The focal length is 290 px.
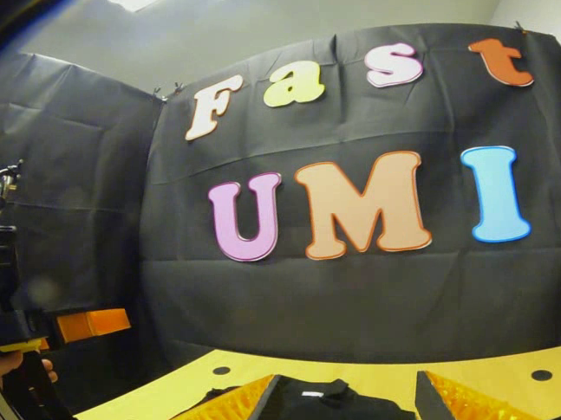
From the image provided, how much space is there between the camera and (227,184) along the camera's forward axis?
1.000 metres

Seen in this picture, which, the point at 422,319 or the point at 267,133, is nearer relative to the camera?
the point at 422,319

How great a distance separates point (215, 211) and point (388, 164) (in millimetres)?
595

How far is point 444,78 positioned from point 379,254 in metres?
0.691

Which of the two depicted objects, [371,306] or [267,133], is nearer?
[371,306]

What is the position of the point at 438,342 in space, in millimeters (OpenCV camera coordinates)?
(409, 382, 586)

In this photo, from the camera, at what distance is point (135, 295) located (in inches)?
43.91

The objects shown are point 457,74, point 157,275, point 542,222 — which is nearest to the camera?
point 542,222

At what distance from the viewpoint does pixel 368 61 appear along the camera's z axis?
871 mm

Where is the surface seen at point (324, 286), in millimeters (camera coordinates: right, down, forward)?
(123, 240, 768)

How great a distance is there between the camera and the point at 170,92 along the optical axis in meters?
1.395

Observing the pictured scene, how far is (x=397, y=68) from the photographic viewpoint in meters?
0.815

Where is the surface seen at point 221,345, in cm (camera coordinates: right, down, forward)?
(-23.0, 51.8, 89.0)

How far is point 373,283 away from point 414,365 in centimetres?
27.2

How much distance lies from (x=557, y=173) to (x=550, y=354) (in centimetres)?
57.2

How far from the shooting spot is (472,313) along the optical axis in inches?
22.21

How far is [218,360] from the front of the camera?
2.497 ft

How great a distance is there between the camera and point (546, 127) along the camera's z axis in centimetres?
55.4

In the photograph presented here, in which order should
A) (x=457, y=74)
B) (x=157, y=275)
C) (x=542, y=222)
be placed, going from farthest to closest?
1. (x=157, y=275)
2. (x=457, y=74)
3. (x=542, y=222)

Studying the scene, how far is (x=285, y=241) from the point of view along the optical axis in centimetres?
85.0

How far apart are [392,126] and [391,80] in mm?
213

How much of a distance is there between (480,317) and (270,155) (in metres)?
0.837
